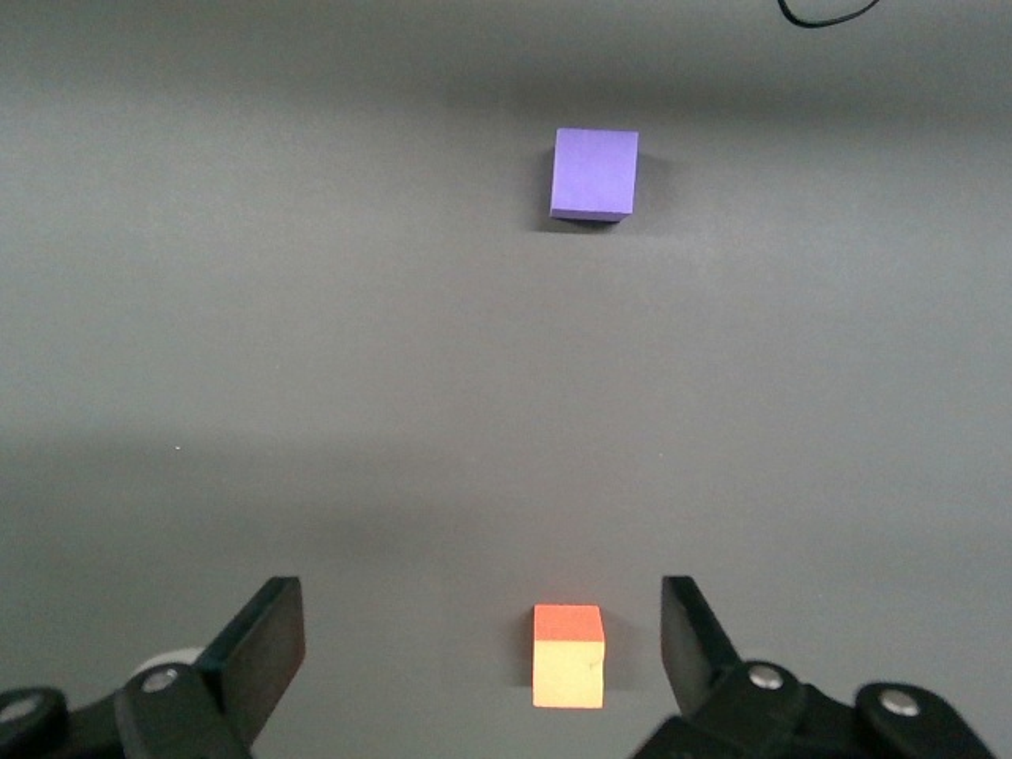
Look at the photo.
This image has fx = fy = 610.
Is the purple block @ (x=595, y=158) small enough across to fit a 3 centimetres opening? (yes/no)
No
